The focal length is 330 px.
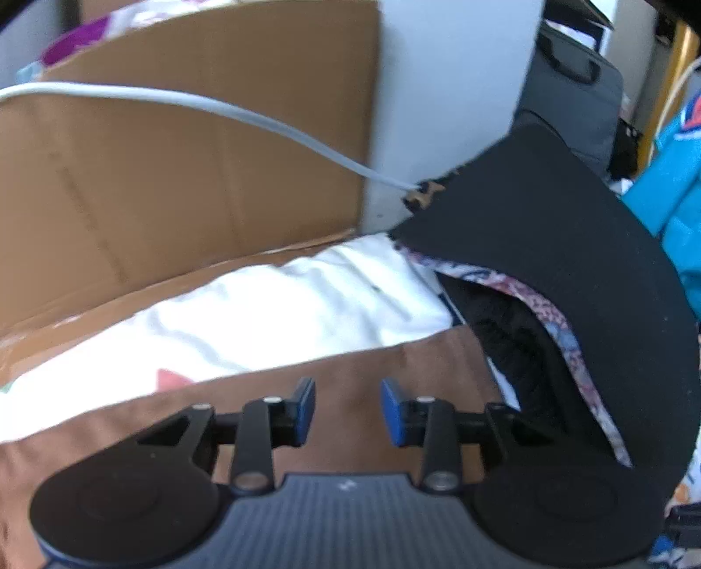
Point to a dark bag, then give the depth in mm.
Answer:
[570,96], 443 mm

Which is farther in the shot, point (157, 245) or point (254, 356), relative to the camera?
point (157, 245)

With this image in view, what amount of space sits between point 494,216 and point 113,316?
0.33 m

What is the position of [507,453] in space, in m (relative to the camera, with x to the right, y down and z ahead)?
(0.038, 0.039, 0.062)

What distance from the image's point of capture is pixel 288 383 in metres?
0.19

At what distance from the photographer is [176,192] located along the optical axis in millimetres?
214

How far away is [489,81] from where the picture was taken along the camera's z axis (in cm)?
25.1

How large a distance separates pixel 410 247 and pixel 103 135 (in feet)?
0.77

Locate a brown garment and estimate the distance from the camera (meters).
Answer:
[359,363], 0.207 meters

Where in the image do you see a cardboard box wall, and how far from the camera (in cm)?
(175, 175), 20.2 cm

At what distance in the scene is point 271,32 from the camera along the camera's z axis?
0.479 ft

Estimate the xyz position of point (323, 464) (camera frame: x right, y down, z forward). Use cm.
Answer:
(-1.5, 10.1, 16.2)

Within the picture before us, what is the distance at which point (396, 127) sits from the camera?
0.821 feet

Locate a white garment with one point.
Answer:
(263, 315)

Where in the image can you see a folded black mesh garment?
(570, 263)

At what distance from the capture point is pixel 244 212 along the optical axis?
255mm

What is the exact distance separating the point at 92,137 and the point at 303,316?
20.2 centimetres

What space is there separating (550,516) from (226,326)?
0.711ft

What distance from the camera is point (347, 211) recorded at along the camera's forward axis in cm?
29.9

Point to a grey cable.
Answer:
(245, 116)

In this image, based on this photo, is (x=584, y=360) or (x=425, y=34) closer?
(x=584, y=360)

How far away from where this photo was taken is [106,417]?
155 mm

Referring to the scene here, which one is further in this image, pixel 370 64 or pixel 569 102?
pixel 569 102
